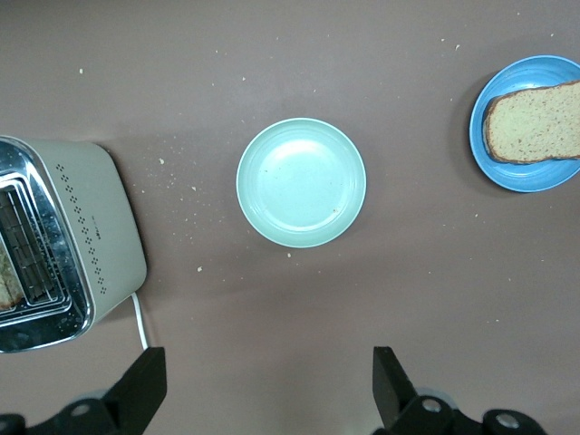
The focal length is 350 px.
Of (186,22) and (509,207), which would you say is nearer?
(186,22)

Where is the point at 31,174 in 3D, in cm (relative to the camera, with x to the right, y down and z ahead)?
(-28.5, -5.1, 38.0)

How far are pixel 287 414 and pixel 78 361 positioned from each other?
386 millimetres

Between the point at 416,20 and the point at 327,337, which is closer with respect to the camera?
the point at 416,20

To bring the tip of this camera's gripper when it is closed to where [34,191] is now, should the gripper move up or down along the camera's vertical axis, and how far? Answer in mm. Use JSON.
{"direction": "up", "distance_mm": 95}

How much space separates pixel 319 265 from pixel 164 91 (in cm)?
36.7

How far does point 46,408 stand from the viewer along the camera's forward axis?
636mm

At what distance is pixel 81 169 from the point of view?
45.2cm

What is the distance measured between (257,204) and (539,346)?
0.55m

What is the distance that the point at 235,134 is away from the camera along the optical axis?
547 mm

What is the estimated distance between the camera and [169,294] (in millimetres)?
595

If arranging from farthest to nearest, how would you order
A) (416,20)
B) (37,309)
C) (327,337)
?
(327,337), (416,20), (37,309)

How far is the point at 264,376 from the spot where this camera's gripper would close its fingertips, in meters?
0.51

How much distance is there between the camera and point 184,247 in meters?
0.58

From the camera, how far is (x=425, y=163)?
554 millimetres

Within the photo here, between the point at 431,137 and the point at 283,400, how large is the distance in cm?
51.8

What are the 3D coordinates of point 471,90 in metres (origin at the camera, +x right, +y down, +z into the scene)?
(0.275, -0.202, 0.535)

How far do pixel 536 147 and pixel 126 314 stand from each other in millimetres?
716

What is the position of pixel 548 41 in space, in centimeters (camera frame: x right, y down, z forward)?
(38.3, -27.0, 52.2)

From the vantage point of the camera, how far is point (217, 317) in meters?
0.60

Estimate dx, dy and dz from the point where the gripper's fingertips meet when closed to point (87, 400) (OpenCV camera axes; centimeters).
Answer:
(-5.4, -0.7, -5.6)

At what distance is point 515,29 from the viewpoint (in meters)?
0.52

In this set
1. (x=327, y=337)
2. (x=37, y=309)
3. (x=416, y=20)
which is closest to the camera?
(x=37, y=309)

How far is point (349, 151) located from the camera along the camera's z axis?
21.00 inches

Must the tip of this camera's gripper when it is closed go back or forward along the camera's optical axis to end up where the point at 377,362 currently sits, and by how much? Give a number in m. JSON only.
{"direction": "back", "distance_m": 0.023}

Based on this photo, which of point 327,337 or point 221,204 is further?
point 327,337

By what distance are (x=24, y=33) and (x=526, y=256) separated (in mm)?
860
